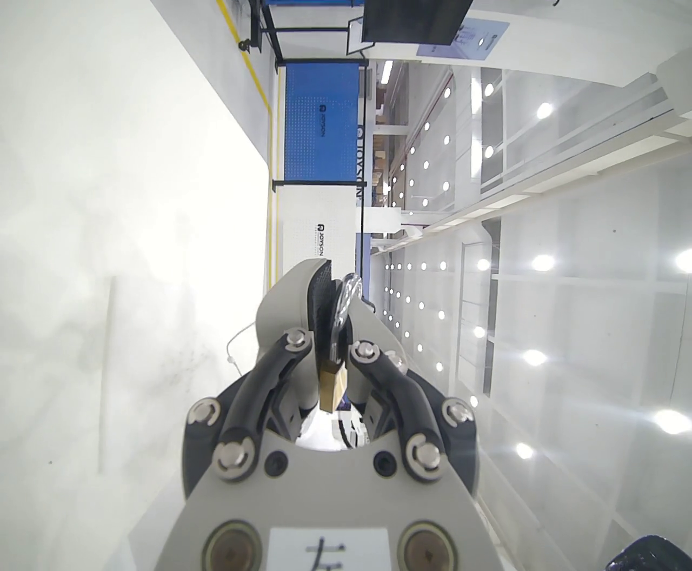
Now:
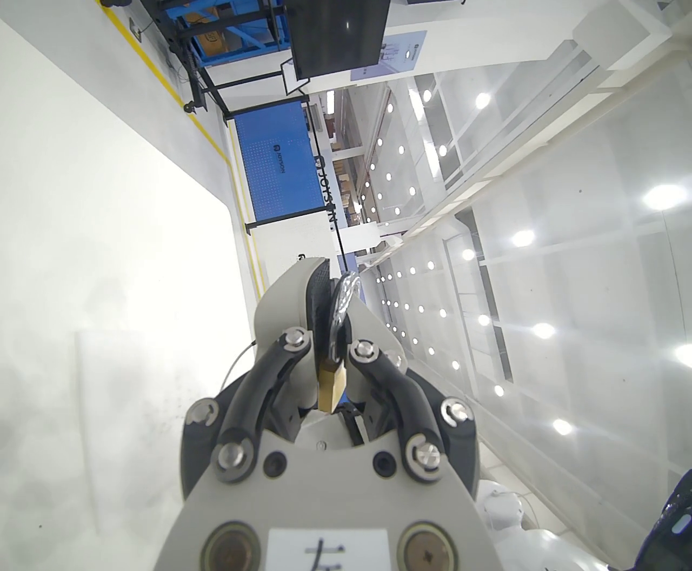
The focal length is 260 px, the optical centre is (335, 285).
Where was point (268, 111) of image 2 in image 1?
[322, 65]
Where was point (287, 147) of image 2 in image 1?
[333, 110]
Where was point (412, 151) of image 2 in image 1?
[457, 144]
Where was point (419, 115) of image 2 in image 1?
[475, 108]
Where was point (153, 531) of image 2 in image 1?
[148, 473]
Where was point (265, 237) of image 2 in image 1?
[289, 198]
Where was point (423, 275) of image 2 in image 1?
[433, 273]
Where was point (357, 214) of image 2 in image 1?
[384, 195]
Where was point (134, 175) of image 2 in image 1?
[191, 118]
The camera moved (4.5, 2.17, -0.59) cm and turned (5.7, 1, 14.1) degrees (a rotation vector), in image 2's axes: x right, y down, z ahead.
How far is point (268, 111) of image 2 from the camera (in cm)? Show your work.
Match in image 1: (322, 65)
Lens distortion: too large to triangulate
Depth by eye ≈ 326.5 cm
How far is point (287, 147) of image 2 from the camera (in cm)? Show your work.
Match in image 1: (333, 110)
Lens distortion: small
With the camera's turn undone = (333, 110) rotated by (-5.7, -1, -14.1) degrees = (292, 151)
Parallax in x = 292 − 287 = 5 px, too small to triangulate
Depth by eye ≈ 328.4 cm
